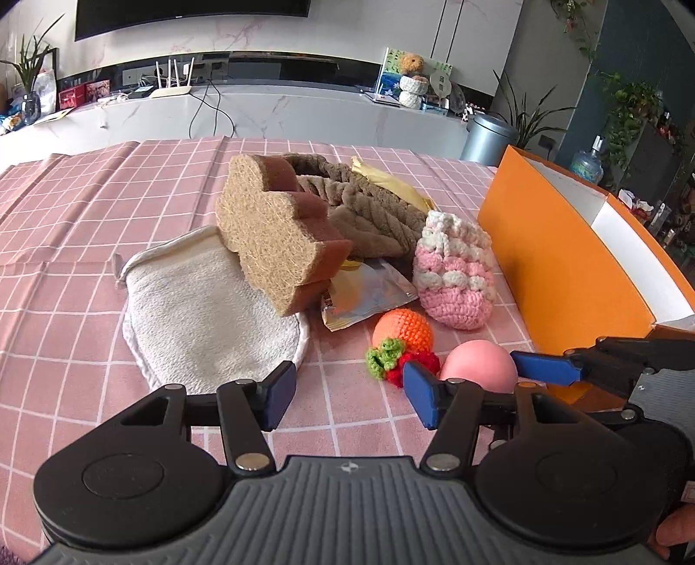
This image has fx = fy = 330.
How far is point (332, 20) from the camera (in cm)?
118.6
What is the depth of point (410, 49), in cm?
135.4
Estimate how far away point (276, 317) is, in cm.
23.2
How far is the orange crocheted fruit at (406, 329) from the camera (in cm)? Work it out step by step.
True span ~ 3.8 cm
Edges: (375, 326), (432, 333)
Span in the image = sqrt((432 - 375)**2 + (333 - 326)**2) = 57 px
Depth = focal length * true span / span in the image = 330 * 3.8 / 57 = 22.0 cm
